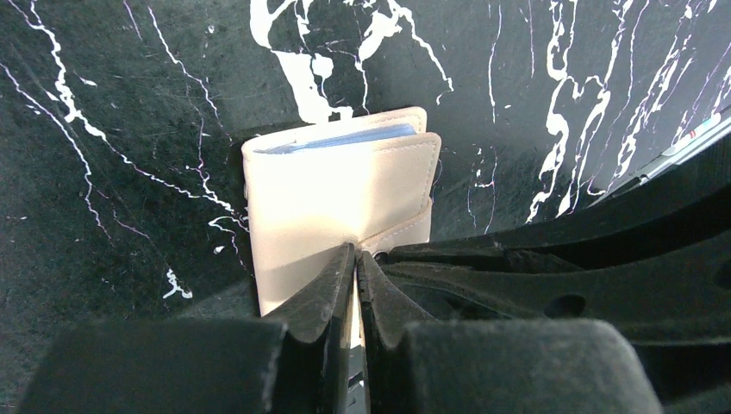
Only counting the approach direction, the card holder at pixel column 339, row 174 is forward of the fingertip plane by 12 millimetres.
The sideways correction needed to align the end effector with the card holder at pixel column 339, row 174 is 5 millimetres to the left.
